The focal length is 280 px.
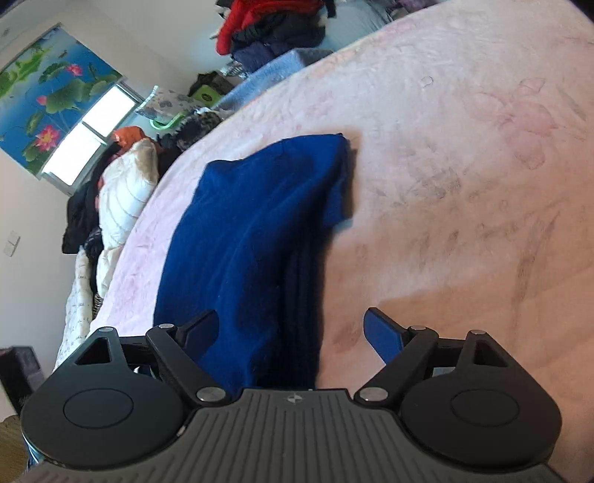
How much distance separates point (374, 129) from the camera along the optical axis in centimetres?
22.7

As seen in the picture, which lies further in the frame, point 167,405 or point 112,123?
point 112,123

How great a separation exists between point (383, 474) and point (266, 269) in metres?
0.150

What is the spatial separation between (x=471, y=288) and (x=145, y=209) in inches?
29.40

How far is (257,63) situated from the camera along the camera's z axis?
4.123 ft

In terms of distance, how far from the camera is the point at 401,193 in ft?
0.573

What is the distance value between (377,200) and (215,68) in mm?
2744

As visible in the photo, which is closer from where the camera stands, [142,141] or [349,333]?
[349,333]

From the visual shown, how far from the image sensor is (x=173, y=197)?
0.535 metres

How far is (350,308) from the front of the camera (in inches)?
6.29

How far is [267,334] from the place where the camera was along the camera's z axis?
0.153 metres

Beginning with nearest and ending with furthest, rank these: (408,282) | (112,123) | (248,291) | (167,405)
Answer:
(167,405) < (408,282) < (248,291) < (112,123)

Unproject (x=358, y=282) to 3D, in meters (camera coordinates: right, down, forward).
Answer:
(0.039, 0.020, 0.165)

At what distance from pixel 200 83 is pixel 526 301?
9.191 feet

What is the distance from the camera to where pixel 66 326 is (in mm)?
936

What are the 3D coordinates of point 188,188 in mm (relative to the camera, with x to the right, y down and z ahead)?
(-199, -116, 489)

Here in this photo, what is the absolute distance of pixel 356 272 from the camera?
169mm

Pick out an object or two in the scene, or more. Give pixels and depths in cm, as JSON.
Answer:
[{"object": "sweater", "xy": [259, 230], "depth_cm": 19.1}]
